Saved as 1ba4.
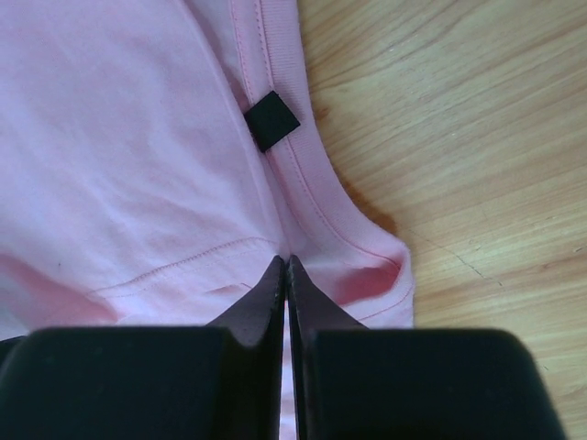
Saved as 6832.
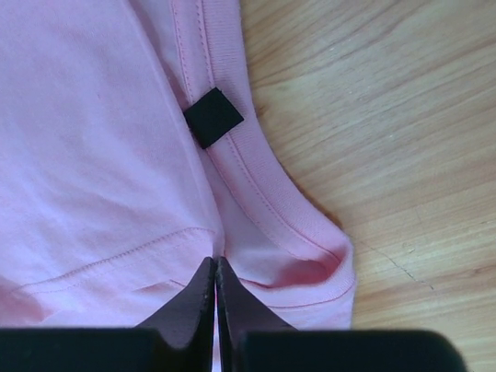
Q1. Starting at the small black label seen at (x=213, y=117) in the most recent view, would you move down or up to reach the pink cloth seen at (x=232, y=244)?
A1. Down.

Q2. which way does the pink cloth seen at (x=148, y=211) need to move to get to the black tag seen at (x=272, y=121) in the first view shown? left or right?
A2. Right.

